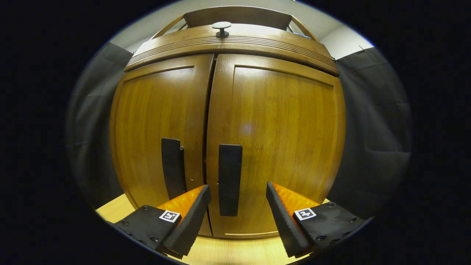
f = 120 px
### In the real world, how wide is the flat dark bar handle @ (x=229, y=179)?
31 mm

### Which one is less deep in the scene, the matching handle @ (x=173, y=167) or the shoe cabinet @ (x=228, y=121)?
the matching handle

